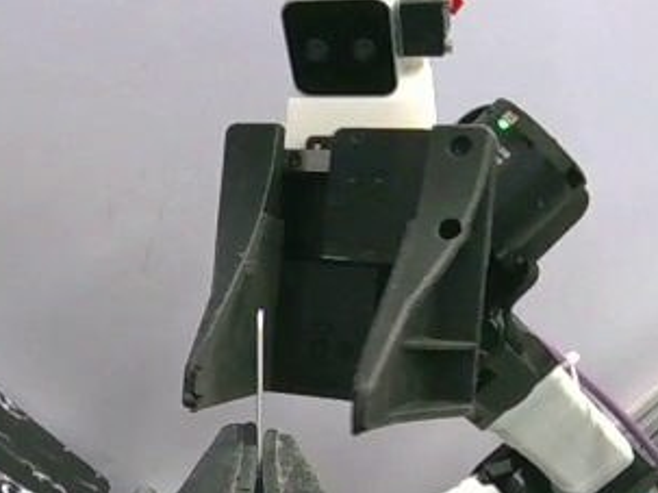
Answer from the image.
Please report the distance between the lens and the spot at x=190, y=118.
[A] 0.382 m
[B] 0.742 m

B

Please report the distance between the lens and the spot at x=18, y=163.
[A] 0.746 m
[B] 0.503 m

A

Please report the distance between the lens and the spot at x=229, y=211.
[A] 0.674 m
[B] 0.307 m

B

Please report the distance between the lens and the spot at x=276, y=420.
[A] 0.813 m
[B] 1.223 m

A

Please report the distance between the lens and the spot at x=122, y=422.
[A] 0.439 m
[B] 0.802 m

B

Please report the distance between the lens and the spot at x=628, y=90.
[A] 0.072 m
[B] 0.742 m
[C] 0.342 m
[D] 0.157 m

B

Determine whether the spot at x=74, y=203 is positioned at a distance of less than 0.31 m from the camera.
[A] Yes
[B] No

B

